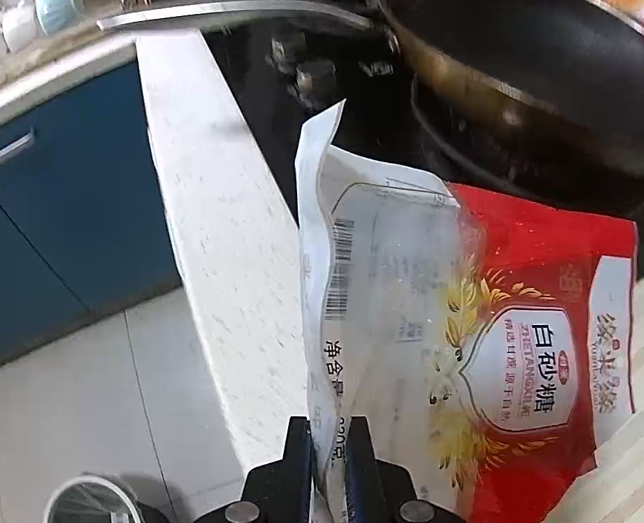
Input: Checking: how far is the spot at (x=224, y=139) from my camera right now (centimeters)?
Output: Roughly 41.6 centimeters from the viewpoint.
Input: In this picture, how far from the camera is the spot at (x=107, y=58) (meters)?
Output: I'd estimate 0.618 meters.
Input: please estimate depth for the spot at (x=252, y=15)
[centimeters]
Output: 28.0 centimeters, roughly.
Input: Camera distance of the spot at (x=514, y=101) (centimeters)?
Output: The spot at (x=514, y=101) sits about 22.2 centimeters away.
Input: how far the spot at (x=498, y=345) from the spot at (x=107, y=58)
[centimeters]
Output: Around 76.2 centimeters.
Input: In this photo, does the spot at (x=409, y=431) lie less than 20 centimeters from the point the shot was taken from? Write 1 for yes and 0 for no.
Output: 1
